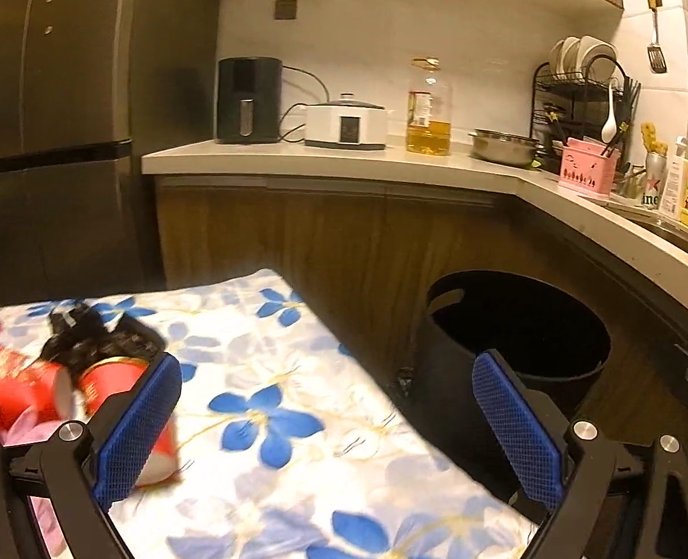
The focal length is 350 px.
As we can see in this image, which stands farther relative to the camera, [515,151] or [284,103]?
[284,103]

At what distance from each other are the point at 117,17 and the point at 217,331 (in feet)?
2.483

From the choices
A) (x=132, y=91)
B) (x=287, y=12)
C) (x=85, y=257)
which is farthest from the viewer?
(x=287, y=12)

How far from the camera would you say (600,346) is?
319 mm

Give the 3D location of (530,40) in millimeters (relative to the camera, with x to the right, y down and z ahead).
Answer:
(806, -986, 1092)

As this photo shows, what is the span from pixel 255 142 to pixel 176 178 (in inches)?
13.02

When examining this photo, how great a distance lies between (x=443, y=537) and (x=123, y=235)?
2.893 ft

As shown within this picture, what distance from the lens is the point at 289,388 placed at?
0.343 metres

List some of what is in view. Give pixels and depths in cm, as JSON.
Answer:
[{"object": "crumpled black plastic scrap", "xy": [99, 331], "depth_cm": 27.4}]

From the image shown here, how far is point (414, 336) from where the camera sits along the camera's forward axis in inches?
40.90

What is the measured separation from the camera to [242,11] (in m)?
1.068

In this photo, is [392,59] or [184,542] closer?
[184,542]

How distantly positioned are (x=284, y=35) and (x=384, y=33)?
388 millimetres

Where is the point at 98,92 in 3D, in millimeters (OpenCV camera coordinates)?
(-570, -430, 596)

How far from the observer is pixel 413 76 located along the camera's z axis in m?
1.048

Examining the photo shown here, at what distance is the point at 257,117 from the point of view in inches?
40.85

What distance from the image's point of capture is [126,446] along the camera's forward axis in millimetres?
68

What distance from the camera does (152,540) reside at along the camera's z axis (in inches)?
6.47
